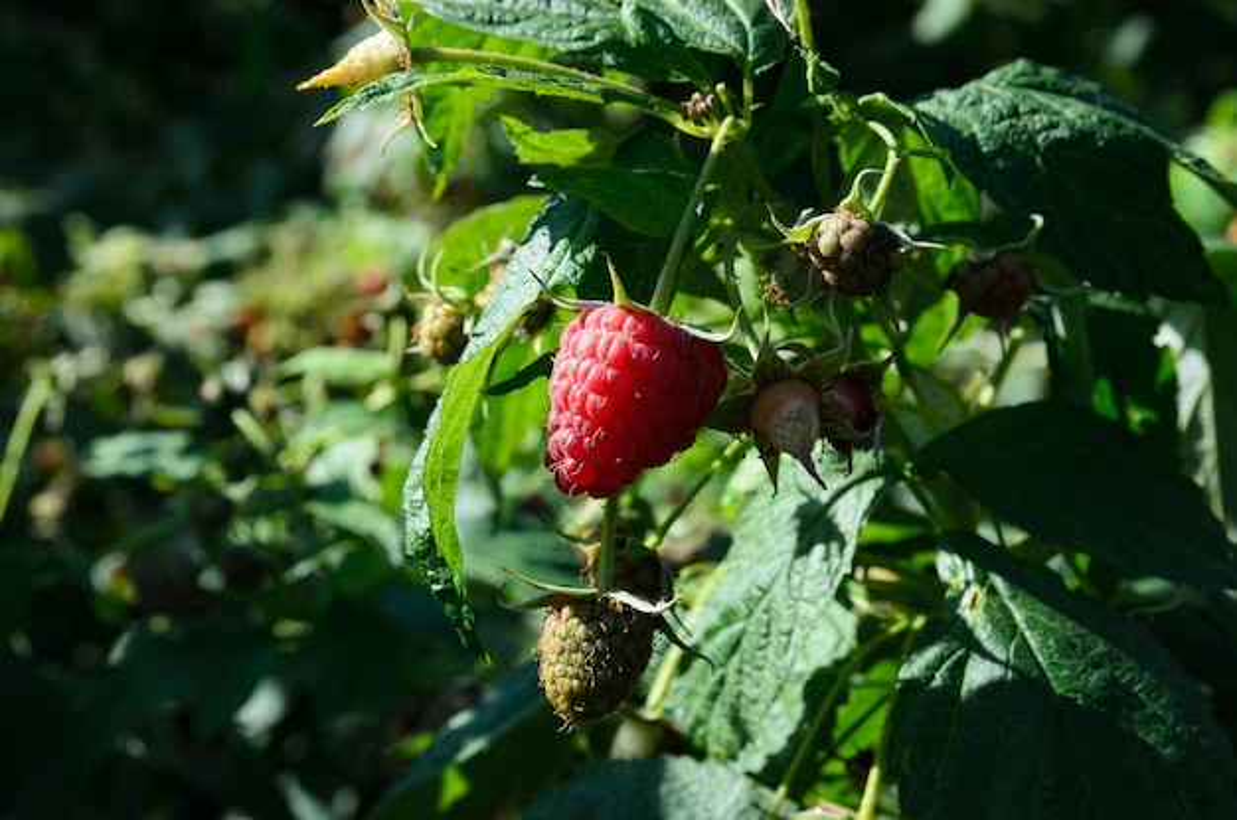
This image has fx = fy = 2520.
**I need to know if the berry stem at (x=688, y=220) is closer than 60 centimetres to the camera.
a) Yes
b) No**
a

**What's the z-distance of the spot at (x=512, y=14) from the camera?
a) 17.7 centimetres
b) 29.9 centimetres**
b

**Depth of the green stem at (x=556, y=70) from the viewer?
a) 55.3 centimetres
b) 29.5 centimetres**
b

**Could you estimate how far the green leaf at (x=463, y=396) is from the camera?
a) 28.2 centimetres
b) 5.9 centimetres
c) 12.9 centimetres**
a

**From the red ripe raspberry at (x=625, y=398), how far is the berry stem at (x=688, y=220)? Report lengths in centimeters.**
2.4 centimetres

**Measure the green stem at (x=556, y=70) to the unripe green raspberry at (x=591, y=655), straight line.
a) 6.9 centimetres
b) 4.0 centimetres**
a

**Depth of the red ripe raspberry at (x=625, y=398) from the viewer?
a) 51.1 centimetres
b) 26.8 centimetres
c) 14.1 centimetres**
b

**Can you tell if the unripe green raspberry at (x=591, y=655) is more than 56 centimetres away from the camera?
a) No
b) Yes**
a

